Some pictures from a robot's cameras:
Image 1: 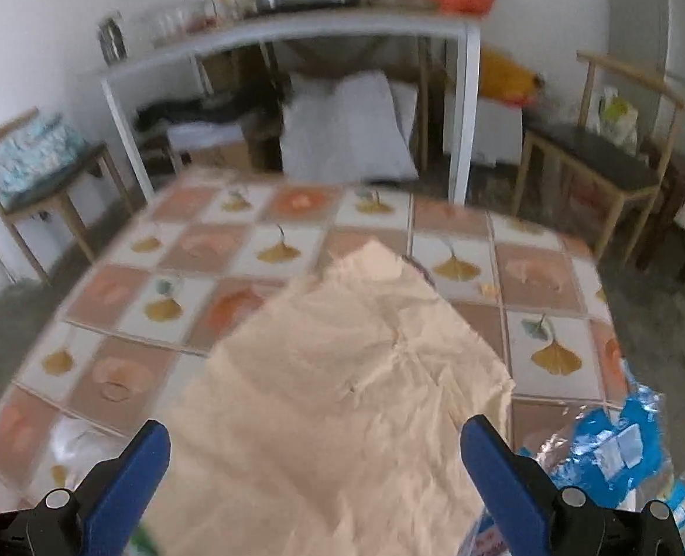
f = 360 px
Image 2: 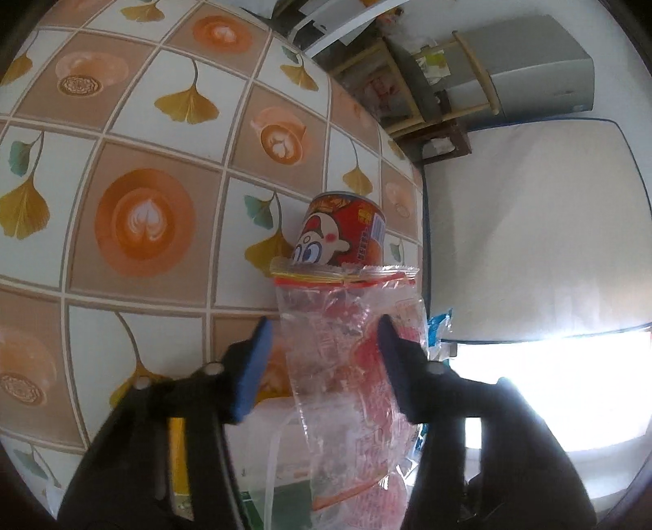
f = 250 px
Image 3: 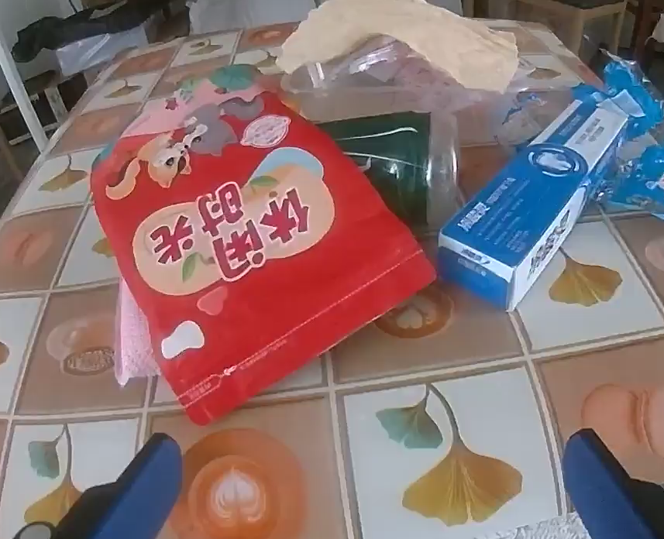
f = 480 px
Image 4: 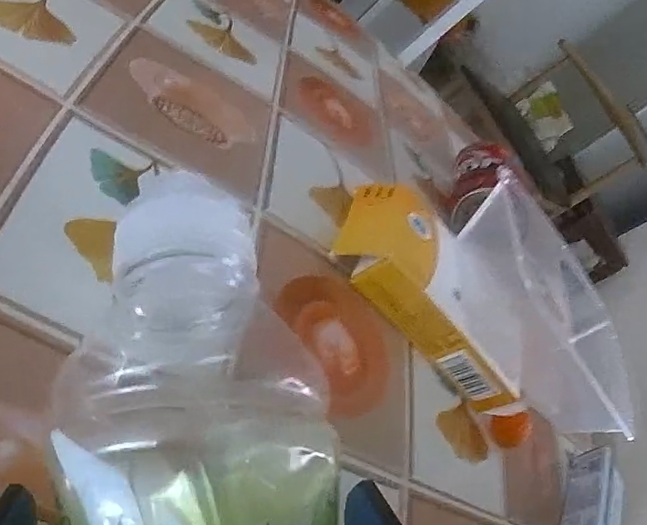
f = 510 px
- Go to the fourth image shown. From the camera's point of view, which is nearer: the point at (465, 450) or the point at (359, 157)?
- The point at (465, 450)
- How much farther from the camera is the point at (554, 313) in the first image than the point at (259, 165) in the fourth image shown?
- 0.054 metres
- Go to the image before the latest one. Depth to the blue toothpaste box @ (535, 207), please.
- 0.234 metres
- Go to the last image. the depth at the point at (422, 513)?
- 0.211 metres
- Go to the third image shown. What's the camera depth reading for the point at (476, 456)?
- 0.184 metres
